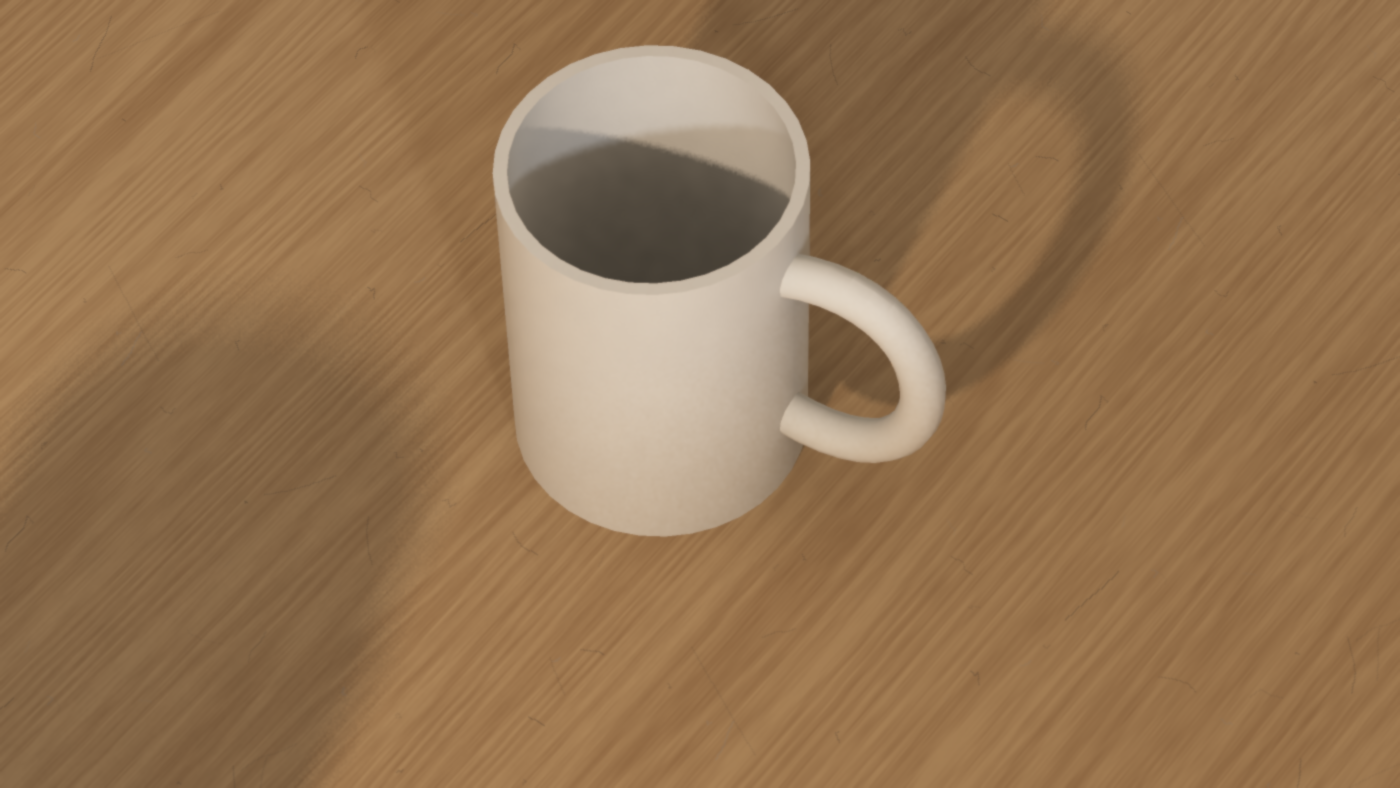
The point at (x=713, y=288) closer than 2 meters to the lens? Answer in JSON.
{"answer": true}
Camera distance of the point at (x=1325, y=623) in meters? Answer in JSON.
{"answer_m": 0.945}
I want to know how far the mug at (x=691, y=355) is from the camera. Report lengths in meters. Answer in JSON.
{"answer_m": 0.906}
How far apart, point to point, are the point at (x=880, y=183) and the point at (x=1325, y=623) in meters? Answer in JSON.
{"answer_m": 0.157}
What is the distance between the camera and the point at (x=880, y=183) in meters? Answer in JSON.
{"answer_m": 1.018}
